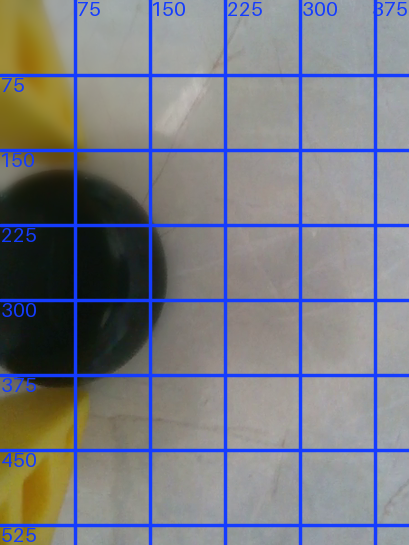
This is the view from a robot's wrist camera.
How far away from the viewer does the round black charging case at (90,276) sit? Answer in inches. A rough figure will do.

3 inches

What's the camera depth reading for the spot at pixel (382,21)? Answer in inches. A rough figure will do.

3 inches

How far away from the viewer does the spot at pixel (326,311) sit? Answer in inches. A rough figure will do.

3 inches

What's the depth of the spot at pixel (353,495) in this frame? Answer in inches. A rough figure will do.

3 inches

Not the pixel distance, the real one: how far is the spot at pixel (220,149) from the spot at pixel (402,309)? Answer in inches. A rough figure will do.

2 inches

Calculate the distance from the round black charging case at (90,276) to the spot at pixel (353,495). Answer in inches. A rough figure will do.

3 inches

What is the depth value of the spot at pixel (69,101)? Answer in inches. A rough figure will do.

3 inches

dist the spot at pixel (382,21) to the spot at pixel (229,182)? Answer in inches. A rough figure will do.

2 inches

